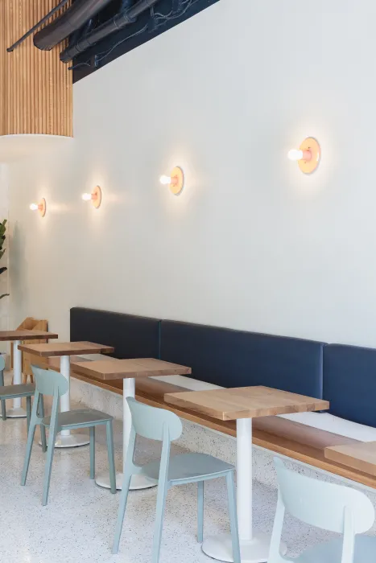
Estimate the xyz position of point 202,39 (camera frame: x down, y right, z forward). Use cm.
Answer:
(-176, 11, 461)

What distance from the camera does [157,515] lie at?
2.63 m

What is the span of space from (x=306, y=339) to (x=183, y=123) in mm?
2083

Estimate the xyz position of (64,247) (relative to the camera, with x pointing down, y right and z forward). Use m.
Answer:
(-0.37, -1.35, 6.92)

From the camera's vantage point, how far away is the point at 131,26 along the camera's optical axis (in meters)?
5.57

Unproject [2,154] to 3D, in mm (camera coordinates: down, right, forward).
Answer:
(-1513, -2205, 7500)

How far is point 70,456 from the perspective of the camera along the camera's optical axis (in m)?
4.41

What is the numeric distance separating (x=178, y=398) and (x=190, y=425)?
5.36 ft

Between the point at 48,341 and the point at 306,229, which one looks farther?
the point at 48,341

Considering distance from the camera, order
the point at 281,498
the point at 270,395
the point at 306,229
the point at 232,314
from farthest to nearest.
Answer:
the point at 232,314
the point at 306,229
the point at 270,395
the point at 281,498

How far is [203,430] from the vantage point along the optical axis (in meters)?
4.37

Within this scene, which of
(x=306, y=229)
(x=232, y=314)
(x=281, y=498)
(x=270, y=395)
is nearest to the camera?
(x=281, y=498)

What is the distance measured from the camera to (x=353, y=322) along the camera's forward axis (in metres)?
3.41

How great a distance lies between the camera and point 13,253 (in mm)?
8328

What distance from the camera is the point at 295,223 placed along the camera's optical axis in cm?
380

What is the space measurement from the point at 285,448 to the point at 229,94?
8.06ft

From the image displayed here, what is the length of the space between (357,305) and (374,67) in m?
1.24

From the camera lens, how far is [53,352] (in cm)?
475

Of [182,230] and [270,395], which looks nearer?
[270,395]

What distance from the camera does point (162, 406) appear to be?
13.8ft

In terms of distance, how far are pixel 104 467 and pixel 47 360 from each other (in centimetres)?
228

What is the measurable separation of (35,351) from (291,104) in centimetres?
266

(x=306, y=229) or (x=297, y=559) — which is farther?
(x=306, y=229)
